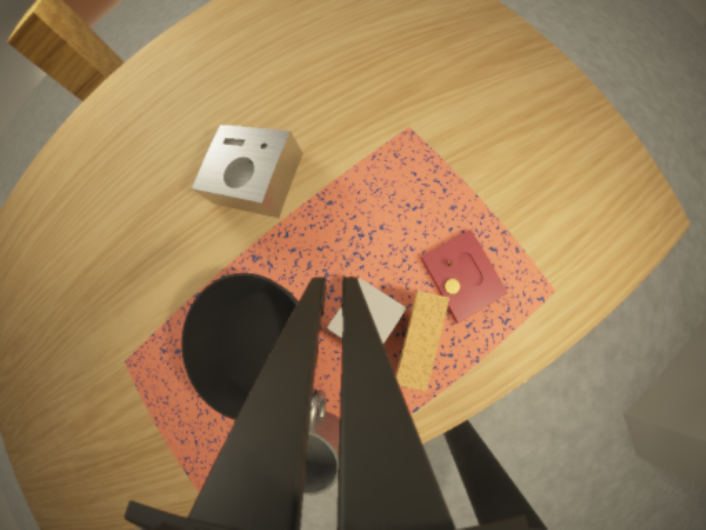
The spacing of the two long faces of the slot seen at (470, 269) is 1.9 cm.
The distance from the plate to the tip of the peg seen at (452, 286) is 0.7 cm.
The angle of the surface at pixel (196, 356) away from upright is 9°.
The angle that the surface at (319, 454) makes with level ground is 0°.
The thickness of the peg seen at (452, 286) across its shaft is 1.7 cm.
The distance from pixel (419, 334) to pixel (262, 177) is 25.7 cm.
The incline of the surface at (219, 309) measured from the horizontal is 76°.
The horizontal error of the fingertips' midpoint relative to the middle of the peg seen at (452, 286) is 9.5 cm.
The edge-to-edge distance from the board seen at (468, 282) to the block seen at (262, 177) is 19.4 cm.
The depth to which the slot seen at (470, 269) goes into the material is 0.4 cm.
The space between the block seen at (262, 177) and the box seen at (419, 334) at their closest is 20.5 cm.
